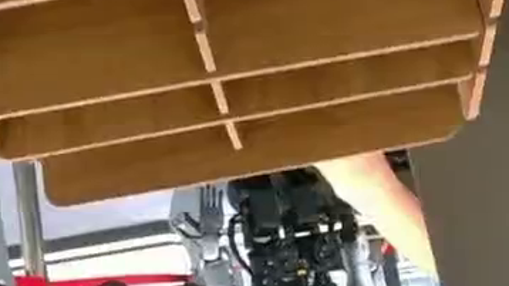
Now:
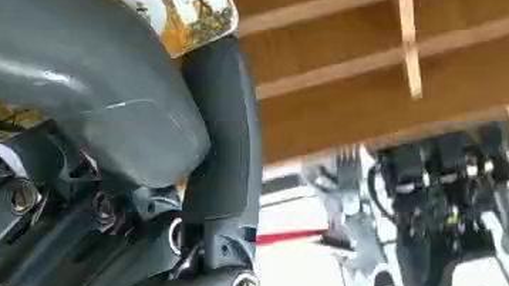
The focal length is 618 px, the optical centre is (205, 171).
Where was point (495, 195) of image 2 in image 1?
[341, 253]
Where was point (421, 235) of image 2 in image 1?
[273, 284]
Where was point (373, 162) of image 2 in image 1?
[234, 213]
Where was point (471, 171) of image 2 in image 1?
[322, 229]
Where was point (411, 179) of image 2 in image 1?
[268, 232]
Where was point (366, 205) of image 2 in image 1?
[224, 252]
